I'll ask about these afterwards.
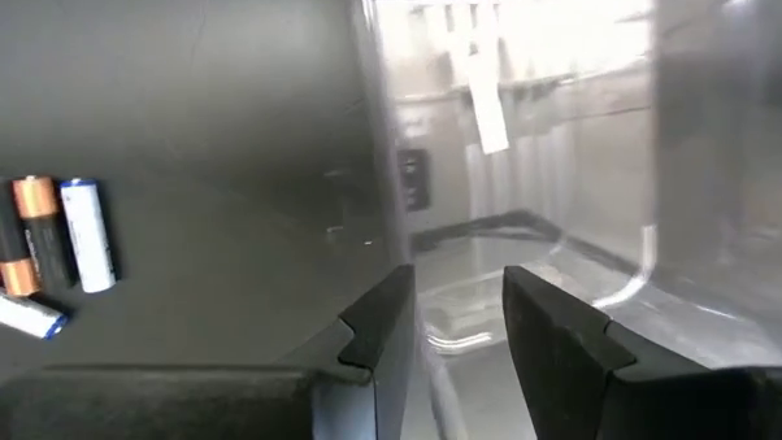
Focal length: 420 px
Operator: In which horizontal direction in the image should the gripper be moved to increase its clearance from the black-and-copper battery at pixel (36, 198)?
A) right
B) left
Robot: A)
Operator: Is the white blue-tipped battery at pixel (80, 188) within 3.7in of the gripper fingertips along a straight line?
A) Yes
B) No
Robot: B)
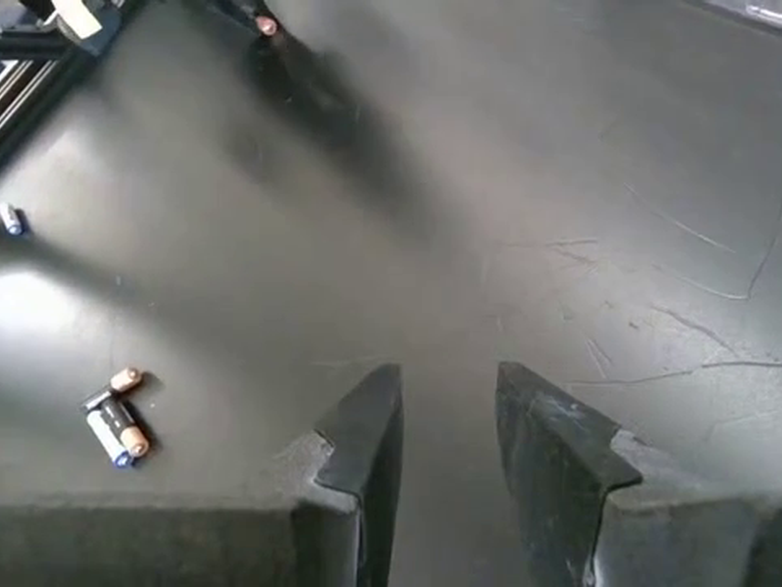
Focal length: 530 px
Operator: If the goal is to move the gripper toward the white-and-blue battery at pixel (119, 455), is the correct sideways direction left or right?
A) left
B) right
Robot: A)
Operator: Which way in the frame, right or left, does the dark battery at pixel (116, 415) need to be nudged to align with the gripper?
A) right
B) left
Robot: A)
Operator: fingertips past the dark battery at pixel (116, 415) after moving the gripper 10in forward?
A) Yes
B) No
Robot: A)
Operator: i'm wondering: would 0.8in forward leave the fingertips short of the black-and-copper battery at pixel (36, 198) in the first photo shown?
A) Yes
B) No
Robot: A)
